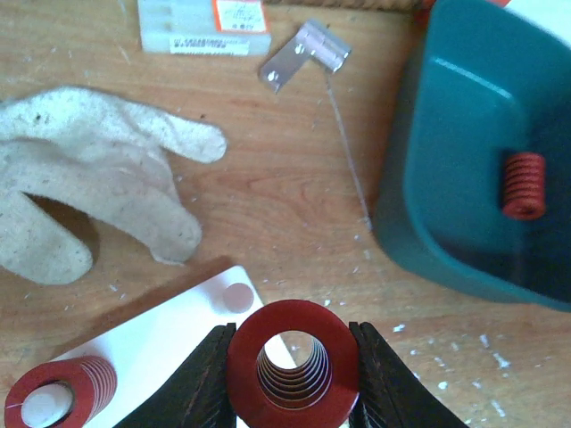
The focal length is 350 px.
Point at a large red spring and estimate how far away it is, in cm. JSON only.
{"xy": [524, 185], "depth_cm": 28.7}
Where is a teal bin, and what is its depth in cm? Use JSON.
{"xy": [484, 97], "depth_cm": 34.2}
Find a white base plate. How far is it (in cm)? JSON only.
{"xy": [149, 345], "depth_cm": 18.9}
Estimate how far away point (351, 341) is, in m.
0.075
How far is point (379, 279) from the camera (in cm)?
25.5
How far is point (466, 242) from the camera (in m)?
0.283
